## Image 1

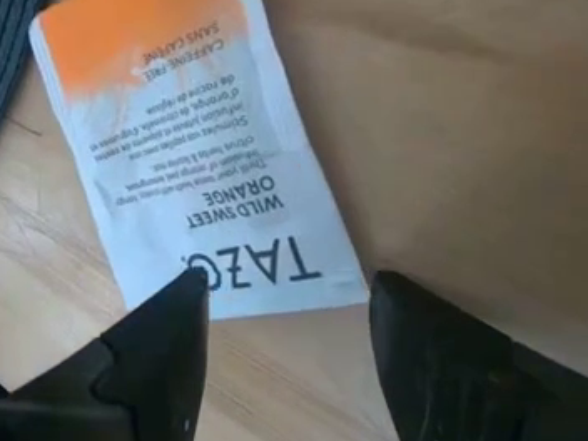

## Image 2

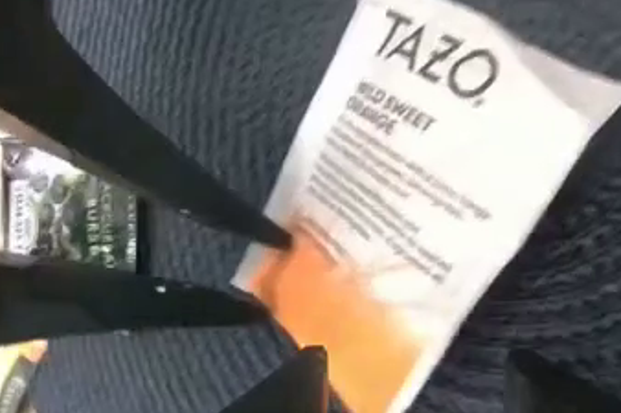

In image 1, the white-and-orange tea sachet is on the left.
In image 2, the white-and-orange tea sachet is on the right.
